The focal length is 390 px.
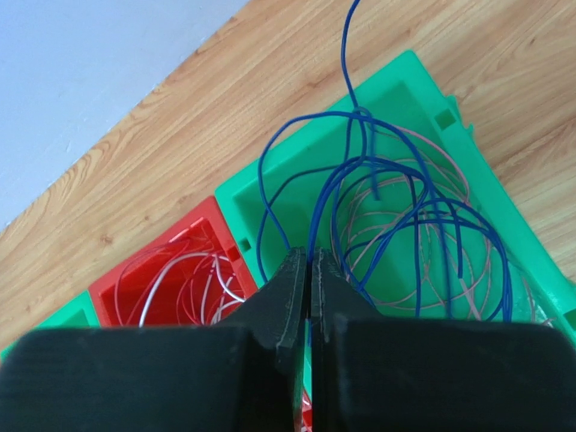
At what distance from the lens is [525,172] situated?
0.207 meters

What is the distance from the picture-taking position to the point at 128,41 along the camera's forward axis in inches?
11.20

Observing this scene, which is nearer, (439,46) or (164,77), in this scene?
(439,46)

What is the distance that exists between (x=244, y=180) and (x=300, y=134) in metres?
0.038

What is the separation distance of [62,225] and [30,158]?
7.6cm

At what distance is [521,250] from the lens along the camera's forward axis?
0.141 metres

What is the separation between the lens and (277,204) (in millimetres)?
217

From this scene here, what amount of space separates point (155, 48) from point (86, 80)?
57mm

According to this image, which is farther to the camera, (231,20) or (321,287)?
(231,20)

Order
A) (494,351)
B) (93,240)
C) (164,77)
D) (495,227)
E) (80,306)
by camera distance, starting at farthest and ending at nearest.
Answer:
(93,240) → (164,77) → (80,306) → (495,227) → (494,351)

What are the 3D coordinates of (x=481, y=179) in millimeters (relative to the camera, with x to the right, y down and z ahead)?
(76, -14, 147)

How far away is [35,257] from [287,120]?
32.8 cm

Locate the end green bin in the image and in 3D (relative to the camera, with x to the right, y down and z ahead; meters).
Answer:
[560, 297], at (0.100, 0.030, 0.135)

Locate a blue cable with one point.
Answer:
(315, 202)

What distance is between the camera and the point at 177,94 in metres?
0.329

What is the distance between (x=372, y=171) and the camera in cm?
24.2

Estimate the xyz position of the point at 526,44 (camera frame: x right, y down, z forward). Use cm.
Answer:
(13.3, -9.5, 20.7)

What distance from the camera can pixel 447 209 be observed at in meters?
0.222

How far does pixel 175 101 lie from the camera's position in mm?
330
